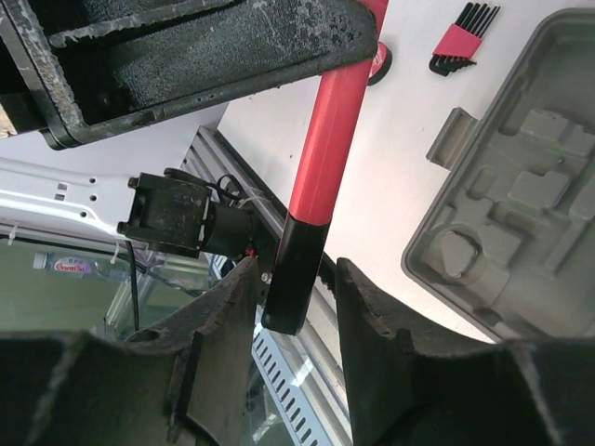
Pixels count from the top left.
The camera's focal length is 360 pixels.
Measure the straight-line distance from the point at (426, 136) to the red-and-black bar seen at (325, 139). Roughly is fine. Say it as you would aloud.
Twenty-three centimetres.

How far does the red-and-black bar seen at (325, 139) lie from the point of view of this shot? Roughly is fine. Say it as you would aloud.
Eleven centimetres.

At what distance from the camera does the point at (291, 357) appear? Roughly is fine. Say it as you would aloud.
Thirty-seven centimetres.

Along the viewing direction, how far away is the point at (310, 136)? Roughly is fine. Say it as you would aloud.
Twelve centimetres.

Depth reading at the point at (310, 145)? Roughly is fine. Say it as you would aloud.
Twelve centimetres.

